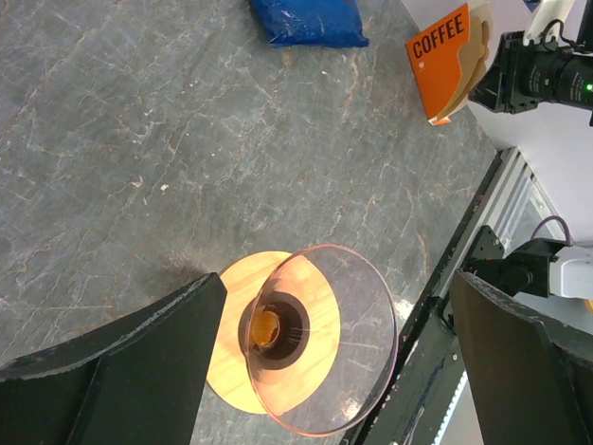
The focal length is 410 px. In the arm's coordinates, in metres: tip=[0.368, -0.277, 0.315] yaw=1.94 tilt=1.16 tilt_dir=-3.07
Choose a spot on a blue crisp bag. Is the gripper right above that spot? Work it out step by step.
Blue crisp bag: at (313, 23)
Where the gripper would land: (160, 297)
Error right in the image ~ 0.137 m
Error up in the image ~ 0.330 m
Image right, in the arm's axes = (cos(yaw), sin(yaw)) = (cos(1.94), sin(1.94)) = (-0.361, 0.933)
Image up, in the arm's axes = (-sin(yaw), cos(yaw)) = (-0.933, -0.361)
Move = error right * image right + error up * image up = 0.137 * (-0.361, 0.933) + 0.330 * (-0.933, -0.361) = (-0.357, 0.009) m
Goal = tip + move = (0.368, -0.277) + (-0.357, 0.009) = (0.011, -0.268) m
Distance to move = sqrt((-0.357)**2 + 0.009**2) = 0.357 m
Lined up (within 0.02 m)? 0.357 >= 0.02, so no
